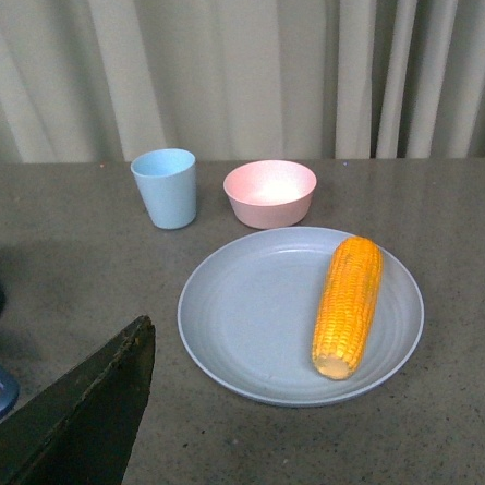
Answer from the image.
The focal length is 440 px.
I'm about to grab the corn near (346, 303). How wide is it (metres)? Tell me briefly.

The breadth of the corn near (346, 303) is about 0.048 metres.

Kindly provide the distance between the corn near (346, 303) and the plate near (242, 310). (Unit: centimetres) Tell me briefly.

A string stretched from the corn near (346, 303) to the plate near (242, 310) would measure 11.1 centimetres.

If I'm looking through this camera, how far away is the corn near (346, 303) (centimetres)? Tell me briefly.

Relative to the camera, the corn near (346, 303) sits at a depth of 36.9 centimetres.

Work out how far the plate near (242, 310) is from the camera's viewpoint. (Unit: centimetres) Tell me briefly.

Relative to the camera, the plate near (242, 310) sits at a depth of 42.4 centimetres.

